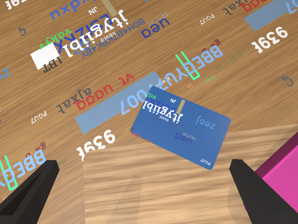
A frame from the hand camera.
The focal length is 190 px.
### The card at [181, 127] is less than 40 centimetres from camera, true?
yep

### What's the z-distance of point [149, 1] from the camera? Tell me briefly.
Estimated at 22.4 centimetres.

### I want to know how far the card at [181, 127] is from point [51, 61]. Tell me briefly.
It's about 16.4 centimetres.

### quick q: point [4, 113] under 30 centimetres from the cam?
yep

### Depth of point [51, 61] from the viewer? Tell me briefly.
Point [51, 61] sits about 21.4 centimetres away.

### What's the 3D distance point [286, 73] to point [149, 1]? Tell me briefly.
I get 17.0 centimetres.

